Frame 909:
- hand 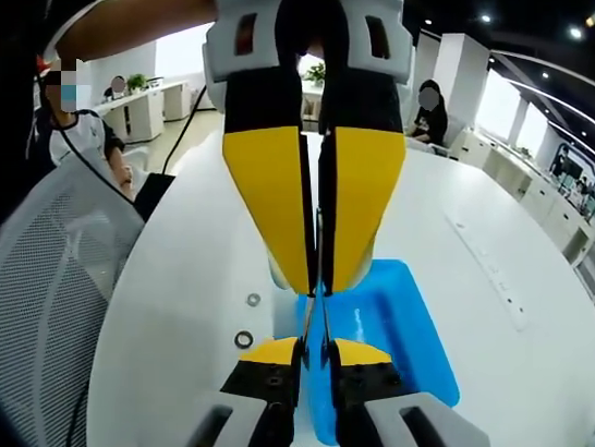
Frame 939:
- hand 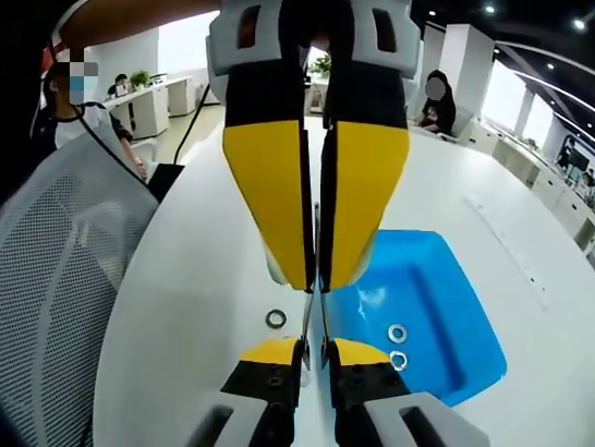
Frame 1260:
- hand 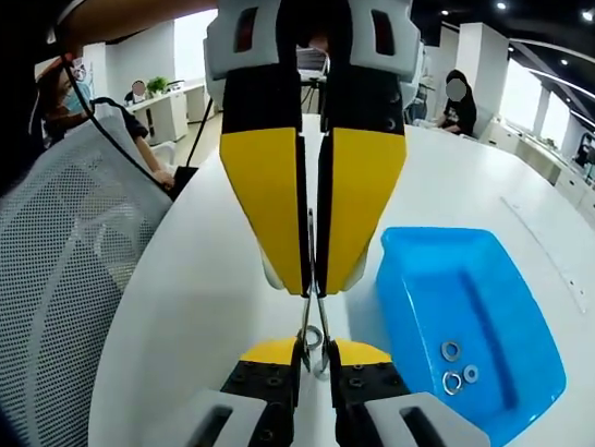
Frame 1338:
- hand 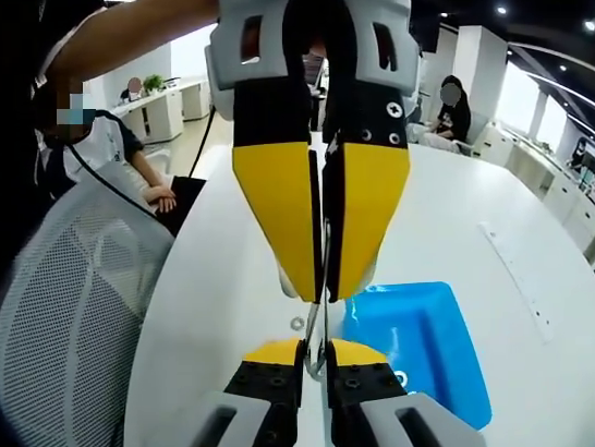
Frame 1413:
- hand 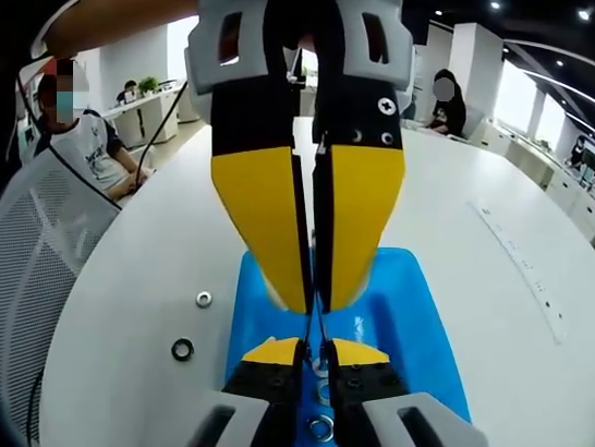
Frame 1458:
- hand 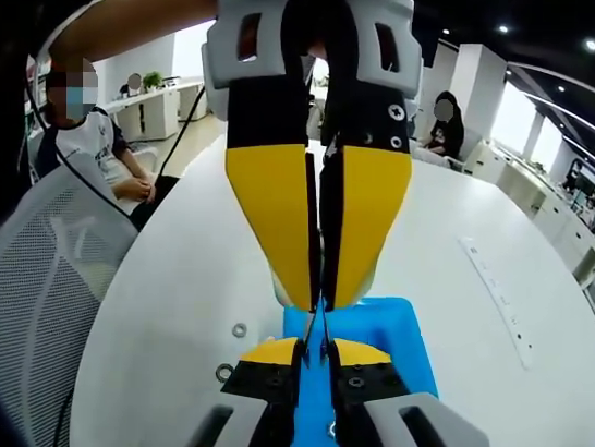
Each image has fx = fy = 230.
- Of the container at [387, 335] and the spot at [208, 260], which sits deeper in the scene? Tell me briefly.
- I'd go with the spot at [208, 260].
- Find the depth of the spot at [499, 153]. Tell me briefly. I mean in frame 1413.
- Its depth is about 196.8 cm.
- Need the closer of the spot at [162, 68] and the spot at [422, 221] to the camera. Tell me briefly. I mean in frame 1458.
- Closer: the spot at [422, 221]
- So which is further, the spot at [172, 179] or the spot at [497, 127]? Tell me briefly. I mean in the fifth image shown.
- I'd go with the spot at [497, 127].
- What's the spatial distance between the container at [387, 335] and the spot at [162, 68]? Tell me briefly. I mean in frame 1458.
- About 521.3 cm.
